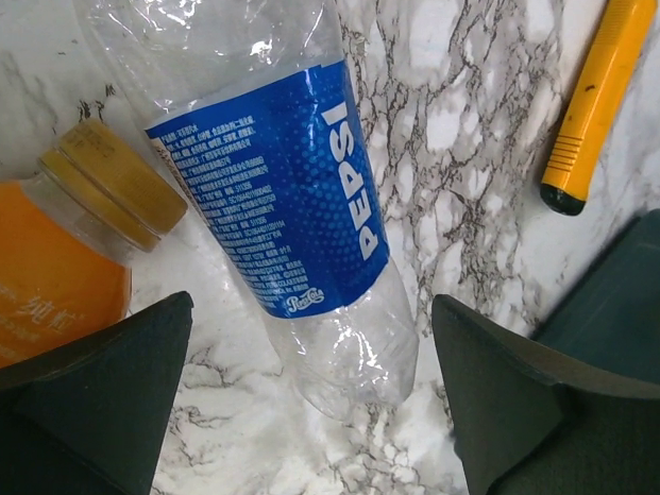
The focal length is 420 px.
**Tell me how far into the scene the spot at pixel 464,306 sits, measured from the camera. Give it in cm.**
About 12.9 cm from the camera.

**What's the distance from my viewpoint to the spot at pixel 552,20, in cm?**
Roughly 20.7 cm.

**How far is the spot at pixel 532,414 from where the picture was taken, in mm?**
It's roughly 74 mm from the lens.

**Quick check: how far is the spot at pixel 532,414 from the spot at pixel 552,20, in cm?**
Estimated: 20.9 cm.

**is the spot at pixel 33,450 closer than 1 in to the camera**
no

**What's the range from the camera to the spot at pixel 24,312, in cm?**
Depth: 9.8 cm.

